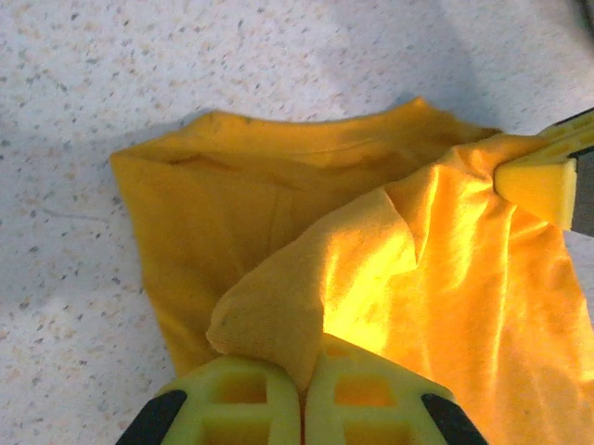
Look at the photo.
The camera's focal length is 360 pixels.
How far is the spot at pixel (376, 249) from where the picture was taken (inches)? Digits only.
5.3
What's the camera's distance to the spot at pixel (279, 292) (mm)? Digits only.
86
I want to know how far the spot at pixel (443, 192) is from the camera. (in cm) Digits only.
17.9
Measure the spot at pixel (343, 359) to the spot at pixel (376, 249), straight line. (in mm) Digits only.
65
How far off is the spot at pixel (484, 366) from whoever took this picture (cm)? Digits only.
19.1
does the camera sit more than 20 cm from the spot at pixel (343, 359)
No.
